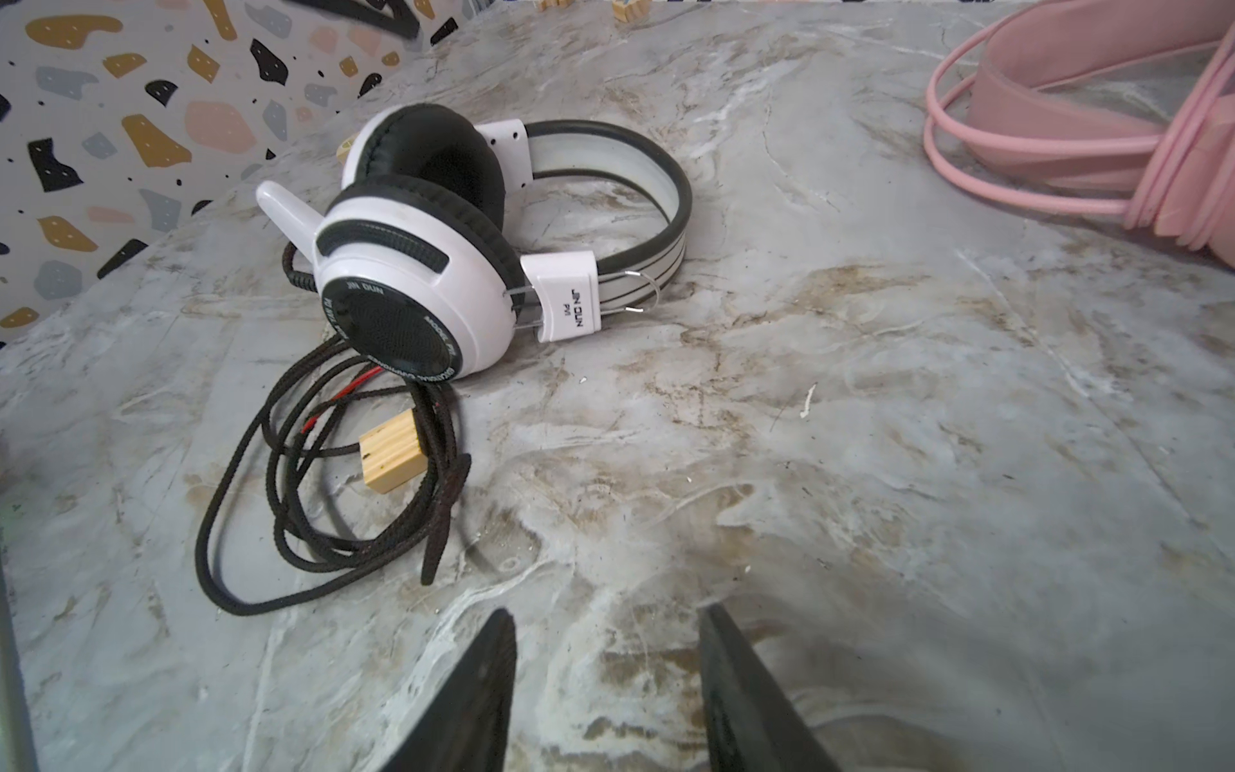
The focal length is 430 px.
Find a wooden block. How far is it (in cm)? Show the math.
Location: (392, 459)
Edge pixels: (363, 469), (418, 439)
Apparent size = sqrt((418 - 363)^2 + (469 - 439)^2) = 63 px
Physical size: about 3.1 cm
Distance = focal length * physical size / apparent size = 430 * 3.1 / 63 = 21.2 cm
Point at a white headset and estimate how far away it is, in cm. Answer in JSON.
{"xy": [422, 277], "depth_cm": 18.1}
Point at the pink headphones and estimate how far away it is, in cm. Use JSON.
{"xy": [1048, 140], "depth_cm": 19.7}
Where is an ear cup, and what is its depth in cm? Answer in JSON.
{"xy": [426, 143], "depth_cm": 22.5}
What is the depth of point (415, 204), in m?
0.183
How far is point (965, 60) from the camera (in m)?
0.312
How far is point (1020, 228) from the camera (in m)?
0.225
